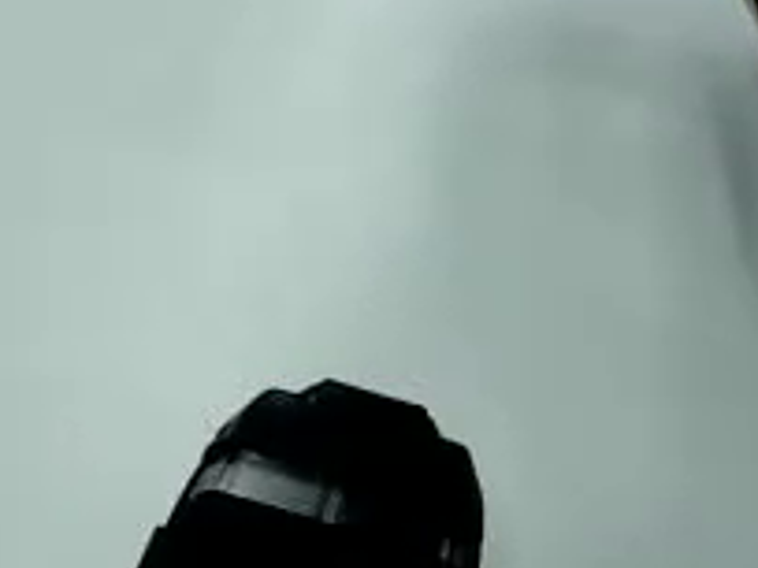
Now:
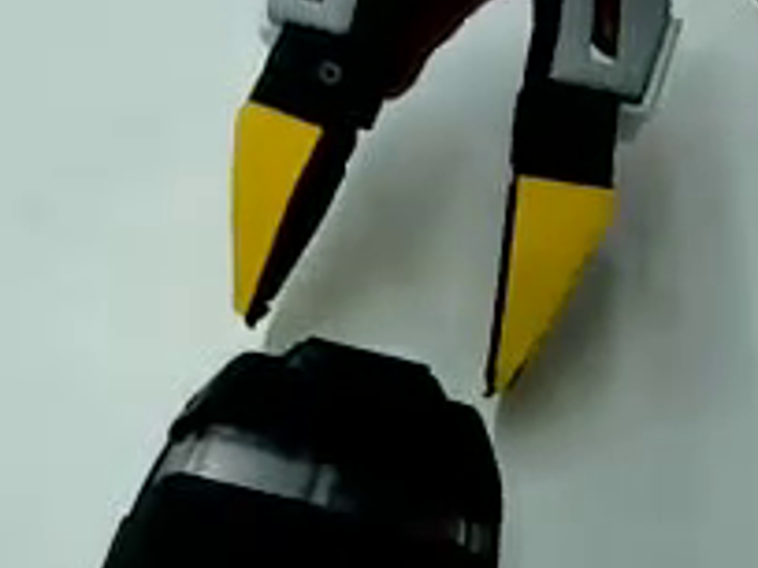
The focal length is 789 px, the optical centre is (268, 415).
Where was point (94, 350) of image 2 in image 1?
[126, 367]
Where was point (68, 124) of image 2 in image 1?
[106, 150]
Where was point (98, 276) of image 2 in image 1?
[132, 298]
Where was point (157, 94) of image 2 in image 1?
[191, 126]
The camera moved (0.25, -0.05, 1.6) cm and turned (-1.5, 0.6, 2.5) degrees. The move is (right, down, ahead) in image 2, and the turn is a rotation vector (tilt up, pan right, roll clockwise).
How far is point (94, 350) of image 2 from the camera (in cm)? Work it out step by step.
Match in image 1: (126, 367)
Lens distortion: small
Without the rotation = (126, 367) rotated by (1.5, -0.6, -2.5) degrees = (115, 353)
Disparity in x = 115 - 94 = 21 px
Pixels from centre = 115 - 268 = -153 px
Depth = (focal length · move right - pixels from centre · move ahead) / disparity = (789 · 0.25 - (-153) · 1.6) / 21 = (197.25 - (-244.8)) / 21 = 442.05 / 21 = 21.1 cm
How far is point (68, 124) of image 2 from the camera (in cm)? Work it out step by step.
Match in image 1: (106, 150)
Lens distortion: too large to triangulate
Depth ≈ 25.6 cm
